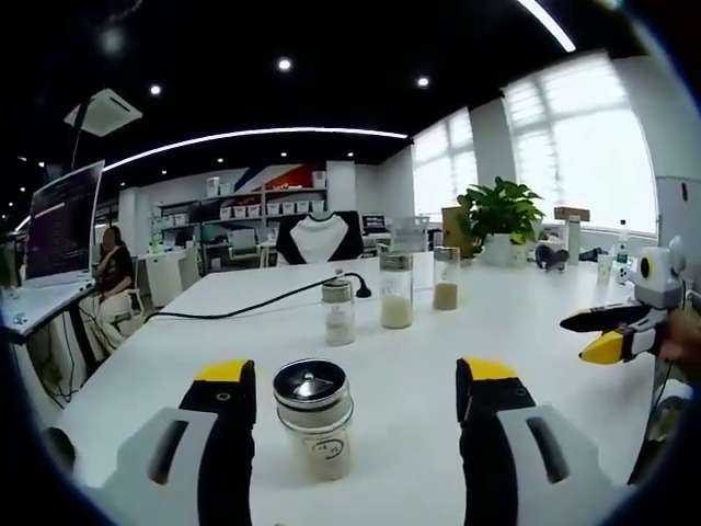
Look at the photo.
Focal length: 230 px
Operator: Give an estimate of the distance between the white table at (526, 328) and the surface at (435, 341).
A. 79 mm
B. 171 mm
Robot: B. 171 mm
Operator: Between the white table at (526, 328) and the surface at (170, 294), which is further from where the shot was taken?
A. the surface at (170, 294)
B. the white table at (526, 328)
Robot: A. the surface at (170, 294)
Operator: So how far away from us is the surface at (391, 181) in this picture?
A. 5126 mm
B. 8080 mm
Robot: A. 5126 mm
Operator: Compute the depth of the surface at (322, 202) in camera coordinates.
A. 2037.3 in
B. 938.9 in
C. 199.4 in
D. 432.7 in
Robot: C. 199.4 in
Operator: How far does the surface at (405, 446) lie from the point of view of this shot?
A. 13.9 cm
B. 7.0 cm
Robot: A. 13.9 cm
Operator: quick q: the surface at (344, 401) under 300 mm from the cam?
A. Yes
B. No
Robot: A. Yes
